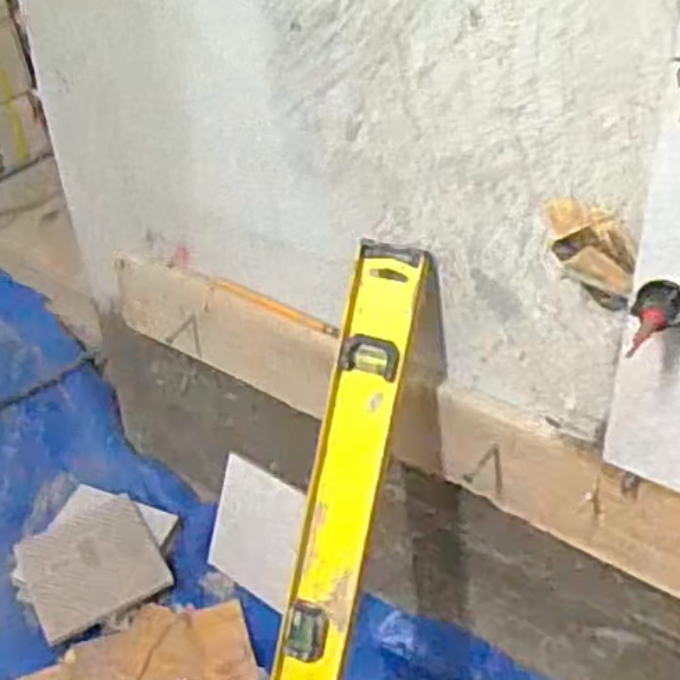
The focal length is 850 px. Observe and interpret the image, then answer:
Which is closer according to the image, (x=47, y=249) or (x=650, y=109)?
(x=650, y=109)

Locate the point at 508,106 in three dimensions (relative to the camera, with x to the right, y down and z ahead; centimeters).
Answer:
(10.7, -14.9, 54.7)

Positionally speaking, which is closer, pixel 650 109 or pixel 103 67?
pixel 650 109

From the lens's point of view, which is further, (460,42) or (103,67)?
(103,67)

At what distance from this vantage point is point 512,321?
64.6 cm

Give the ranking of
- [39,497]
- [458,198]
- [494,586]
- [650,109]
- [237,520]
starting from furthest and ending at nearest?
[39,497], [237,520], [494,586], [458,198], [650,109]

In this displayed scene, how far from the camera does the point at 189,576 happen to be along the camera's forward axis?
102.2 cm

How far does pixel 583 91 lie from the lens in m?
0.512

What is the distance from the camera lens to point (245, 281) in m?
0.822

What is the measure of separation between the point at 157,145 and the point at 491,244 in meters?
0.343

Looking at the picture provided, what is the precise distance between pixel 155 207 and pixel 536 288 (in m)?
0.408

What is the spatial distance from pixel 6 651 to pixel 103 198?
1.744 feet

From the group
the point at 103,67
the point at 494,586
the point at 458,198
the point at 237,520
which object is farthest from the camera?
the point at 237,520

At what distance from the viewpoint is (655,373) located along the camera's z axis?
0.572 metres

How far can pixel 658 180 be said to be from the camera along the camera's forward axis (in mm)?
499

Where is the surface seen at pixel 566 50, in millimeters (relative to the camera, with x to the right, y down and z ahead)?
(133, -170, 505)

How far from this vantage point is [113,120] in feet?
2.597

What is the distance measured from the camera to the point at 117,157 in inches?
32.31

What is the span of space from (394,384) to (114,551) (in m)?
0.550

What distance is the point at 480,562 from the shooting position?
0.837m

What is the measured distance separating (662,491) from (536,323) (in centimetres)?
14.3

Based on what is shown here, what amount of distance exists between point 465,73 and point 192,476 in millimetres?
696

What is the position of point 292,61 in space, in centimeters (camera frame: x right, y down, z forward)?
(-3.5, -21.0, 62.9)
